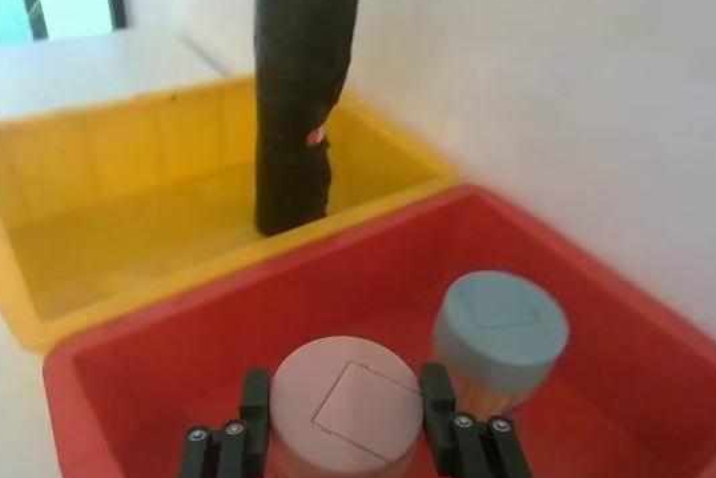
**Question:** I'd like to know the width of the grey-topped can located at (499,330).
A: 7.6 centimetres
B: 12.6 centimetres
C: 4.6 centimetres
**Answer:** C: 4.6 centimetres

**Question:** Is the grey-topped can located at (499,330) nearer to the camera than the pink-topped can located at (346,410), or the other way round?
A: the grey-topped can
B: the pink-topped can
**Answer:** B: the pink-topped can

